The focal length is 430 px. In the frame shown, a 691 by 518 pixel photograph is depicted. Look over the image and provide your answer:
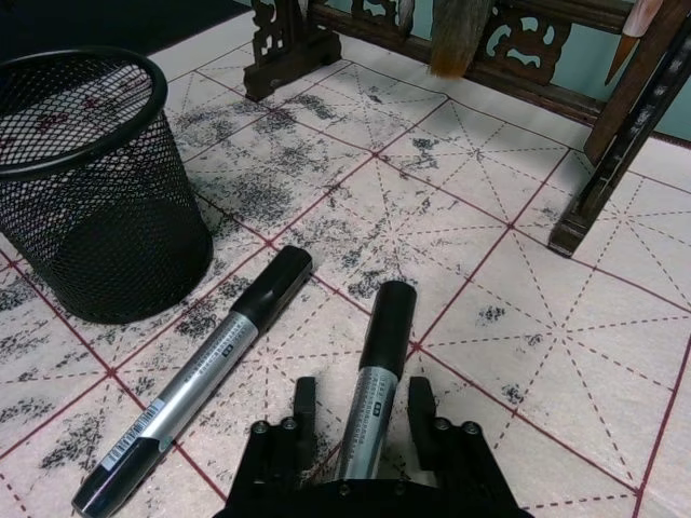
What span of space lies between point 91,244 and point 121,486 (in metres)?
0.093

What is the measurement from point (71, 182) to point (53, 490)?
4.66 inches

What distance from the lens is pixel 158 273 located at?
19.9cm

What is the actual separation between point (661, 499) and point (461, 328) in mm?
98

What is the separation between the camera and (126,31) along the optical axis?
42.2cm

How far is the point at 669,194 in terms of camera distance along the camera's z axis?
268 millimetres

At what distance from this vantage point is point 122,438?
0.162 metres

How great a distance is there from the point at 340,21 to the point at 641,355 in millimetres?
278

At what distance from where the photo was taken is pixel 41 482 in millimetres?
164

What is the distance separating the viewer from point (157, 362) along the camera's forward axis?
198 millimetres

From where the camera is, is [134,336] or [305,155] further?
[305,155]

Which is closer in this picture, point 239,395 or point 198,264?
point 239,395

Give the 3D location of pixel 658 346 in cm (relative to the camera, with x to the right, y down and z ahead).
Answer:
(15.1, 4.2, 20.1)

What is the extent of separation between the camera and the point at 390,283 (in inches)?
8.11

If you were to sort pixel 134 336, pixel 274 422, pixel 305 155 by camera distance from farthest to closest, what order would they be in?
pixel 305 155, pixel 134 336, pixel 274 422

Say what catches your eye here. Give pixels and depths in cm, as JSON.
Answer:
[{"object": "marker", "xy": [378, 351], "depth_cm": 18.3}]

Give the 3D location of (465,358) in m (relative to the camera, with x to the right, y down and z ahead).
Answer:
(0.058, 0.047, 0.199)

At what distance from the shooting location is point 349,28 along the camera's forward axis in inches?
11.76
